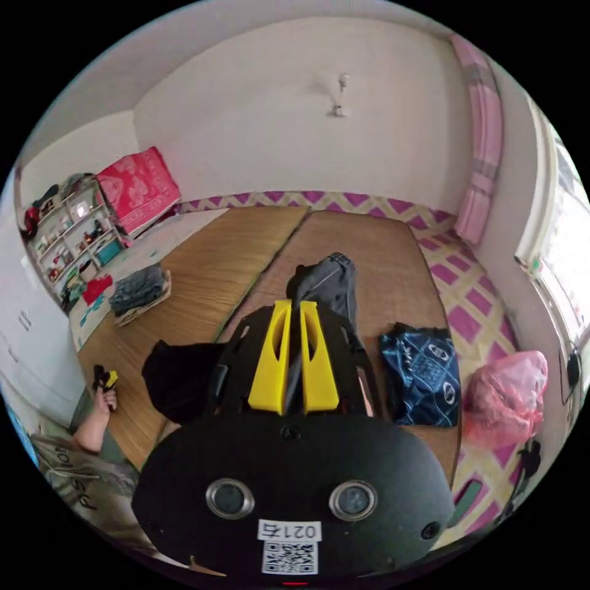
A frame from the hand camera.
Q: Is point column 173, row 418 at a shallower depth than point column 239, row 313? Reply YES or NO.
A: YES
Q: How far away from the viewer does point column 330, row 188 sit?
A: roughly 1303 mm
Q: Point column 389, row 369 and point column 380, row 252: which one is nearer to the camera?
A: point column 389, row 369
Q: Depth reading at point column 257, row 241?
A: roughly 1085 mm
